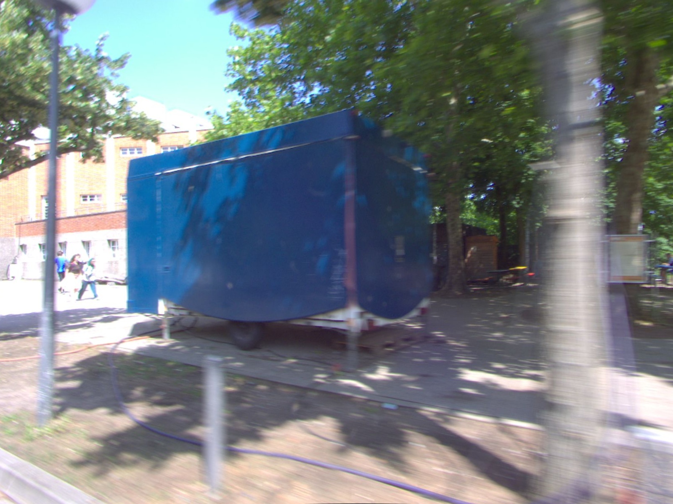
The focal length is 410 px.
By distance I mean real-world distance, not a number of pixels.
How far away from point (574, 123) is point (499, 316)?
7452mm

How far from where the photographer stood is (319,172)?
16.7 ft

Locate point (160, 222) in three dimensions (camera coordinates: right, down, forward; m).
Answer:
(-2.86, -0.46, 6.89)

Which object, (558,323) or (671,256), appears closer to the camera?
(558,323)

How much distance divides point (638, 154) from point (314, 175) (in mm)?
6581

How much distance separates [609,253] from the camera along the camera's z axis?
240 cm

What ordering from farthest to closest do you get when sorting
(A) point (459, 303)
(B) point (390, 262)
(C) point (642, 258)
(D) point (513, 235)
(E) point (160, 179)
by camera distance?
(D) point (513, 235) > (A) point (459, 303) > (C) point (642, 258) > (E) point (160, 179) > (B) point (390, 262)

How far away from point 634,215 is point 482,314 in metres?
3.47

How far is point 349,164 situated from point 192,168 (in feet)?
9.35

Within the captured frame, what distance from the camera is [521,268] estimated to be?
18.9 meters

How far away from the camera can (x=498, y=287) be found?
18518 millimetres

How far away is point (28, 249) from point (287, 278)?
34.3 m

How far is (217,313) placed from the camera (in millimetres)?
6077

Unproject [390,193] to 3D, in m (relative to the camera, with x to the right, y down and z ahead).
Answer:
(0.74, -0.77, 5.63)

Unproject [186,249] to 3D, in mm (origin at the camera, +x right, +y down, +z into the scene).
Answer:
(-2303, -41, 6486)

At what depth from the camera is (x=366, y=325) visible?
5067 mm

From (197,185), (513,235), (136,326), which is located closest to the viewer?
(197,185)

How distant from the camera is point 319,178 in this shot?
16.7 feet

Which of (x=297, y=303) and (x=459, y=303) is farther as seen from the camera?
(x=459, y=303)

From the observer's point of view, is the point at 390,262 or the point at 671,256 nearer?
the point at 390,262

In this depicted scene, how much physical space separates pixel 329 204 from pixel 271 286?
1342mm

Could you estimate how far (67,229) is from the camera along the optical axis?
1099 inches

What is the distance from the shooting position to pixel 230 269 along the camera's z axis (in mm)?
5938
